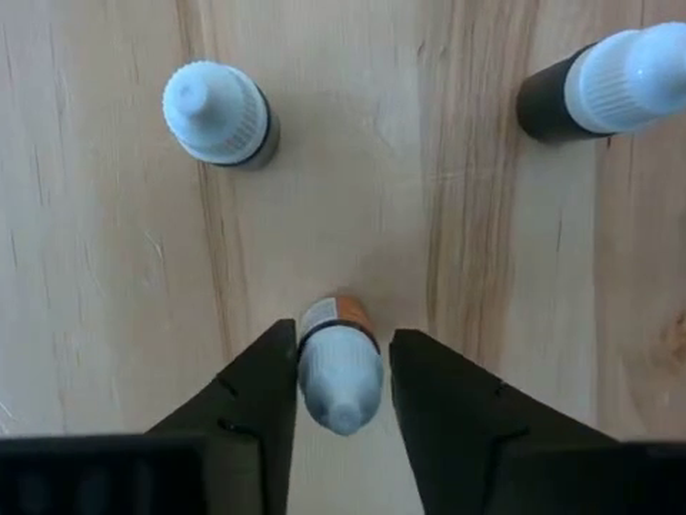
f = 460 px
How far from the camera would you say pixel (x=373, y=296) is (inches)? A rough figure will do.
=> 5 inches.
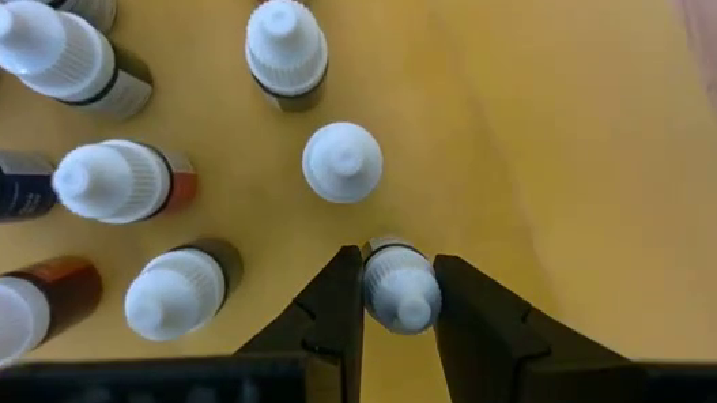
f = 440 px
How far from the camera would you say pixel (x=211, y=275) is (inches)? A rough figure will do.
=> 4 inches.
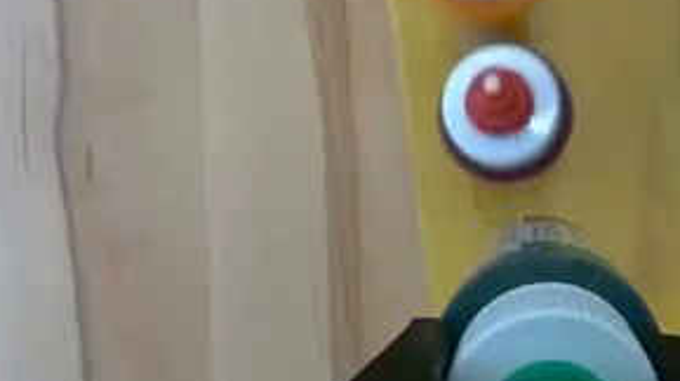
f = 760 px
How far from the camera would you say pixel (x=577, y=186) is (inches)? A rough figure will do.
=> 10 inches.
